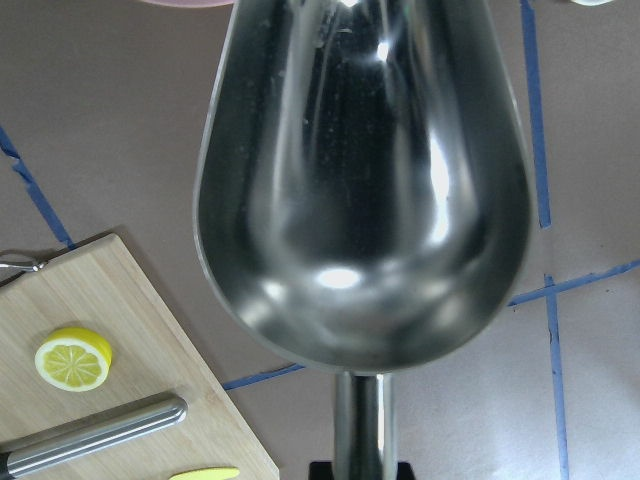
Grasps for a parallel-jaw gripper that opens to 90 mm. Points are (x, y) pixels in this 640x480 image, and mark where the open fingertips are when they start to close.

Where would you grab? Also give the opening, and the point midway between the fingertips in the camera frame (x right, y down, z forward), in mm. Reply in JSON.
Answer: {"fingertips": [[30, 337], [121, 372]], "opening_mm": 81, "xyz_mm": [-215, 104, 407]}

